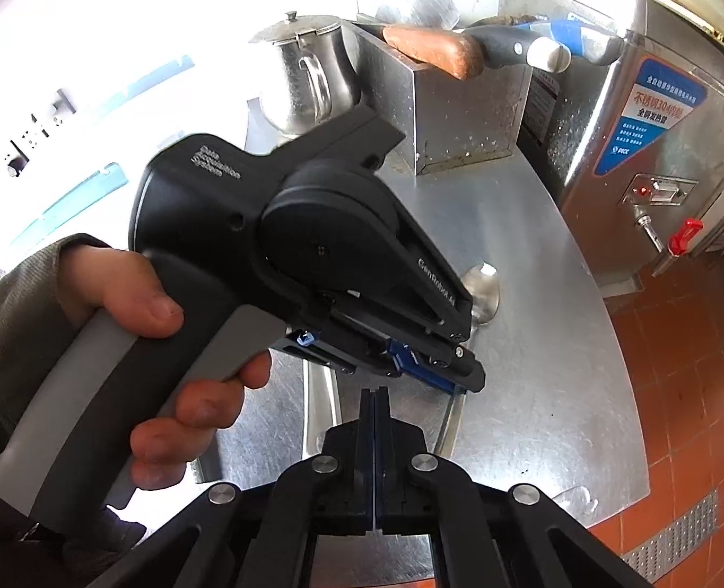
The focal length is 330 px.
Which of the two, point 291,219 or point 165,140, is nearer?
point 291,219

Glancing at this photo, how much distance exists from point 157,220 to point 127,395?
56 mm

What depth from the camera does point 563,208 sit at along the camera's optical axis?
0.323 m

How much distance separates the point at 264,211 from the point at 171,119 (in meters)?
0.479

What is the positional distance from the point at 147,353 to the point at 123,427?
2.5 cm

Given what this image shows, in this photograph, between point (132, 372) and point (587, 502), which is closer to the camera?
point (132, 372)

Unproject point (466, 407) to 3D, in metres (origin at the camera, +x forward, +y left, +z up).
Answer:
(0.195, -0.067, -0.073)

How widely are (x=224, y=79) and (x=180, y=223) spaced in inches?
17.82

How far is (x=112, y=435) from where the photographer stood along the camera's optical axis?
0.072 metres

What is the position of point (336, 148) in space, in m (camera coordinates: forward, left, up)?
(0.123, 0.011, 0.058)

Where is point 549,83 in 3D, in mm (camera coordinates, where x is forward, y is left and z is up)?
(253, -197, 229)

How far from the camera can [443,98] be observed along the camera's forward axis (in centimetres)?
23.3

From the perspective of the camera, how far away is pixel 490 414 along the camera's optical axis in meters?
0.191

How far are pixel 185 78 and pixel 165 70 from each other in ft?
0.131

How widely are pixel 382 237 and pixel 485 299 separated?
0.480 ft

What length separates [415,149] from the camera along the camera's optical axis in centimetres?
27.5

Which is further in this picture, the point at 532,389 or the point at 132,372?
the point at 532,389

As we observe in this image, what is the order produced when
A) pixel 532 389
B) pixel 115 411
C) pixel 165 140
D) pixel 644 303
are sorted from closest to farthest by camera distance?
1. pixel 115 411
2. pixel 532 389
3. pixel 165 140
4. pixel 644 303

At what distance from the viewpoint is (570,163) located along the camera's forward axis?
27.2cm

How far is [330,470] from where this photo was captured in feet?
0.247

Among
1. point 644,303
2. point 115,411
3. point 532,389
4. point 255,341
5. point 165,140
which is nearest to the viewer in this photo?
point 115,411

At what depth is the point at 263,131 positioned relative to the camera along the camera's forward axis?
0.358 meters

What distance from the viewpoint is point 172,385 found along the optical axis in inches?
3.50
